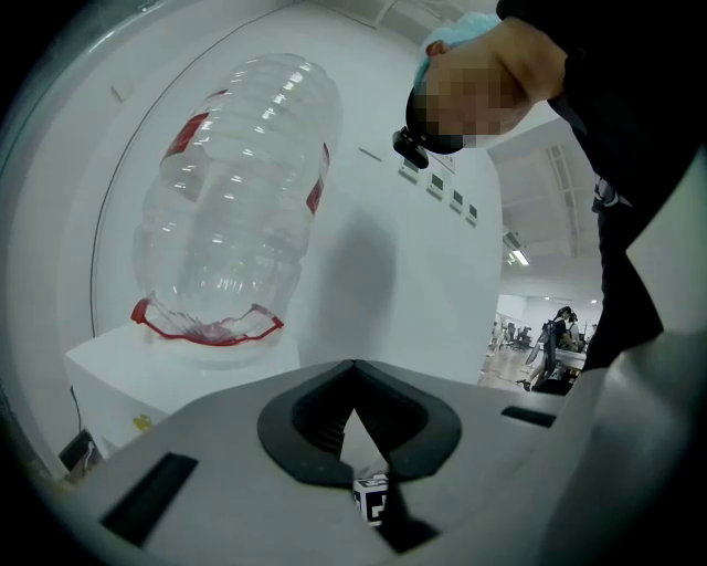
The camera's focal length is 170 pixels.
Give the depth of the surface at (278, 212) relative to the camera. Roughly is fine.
170mm
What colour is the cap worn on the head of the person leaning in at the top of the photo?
The cap is light blue.
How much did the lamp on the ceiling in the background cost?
The photo can't show its price.
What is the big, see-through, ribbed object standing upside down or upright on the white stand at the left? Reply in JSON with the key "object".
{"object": "plastic bottle"}
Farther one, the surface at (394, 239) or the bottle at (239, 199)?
the surface at (394, 239)
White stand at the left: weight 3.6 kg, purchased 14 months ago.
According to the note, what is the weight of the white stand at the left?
3.6 kg
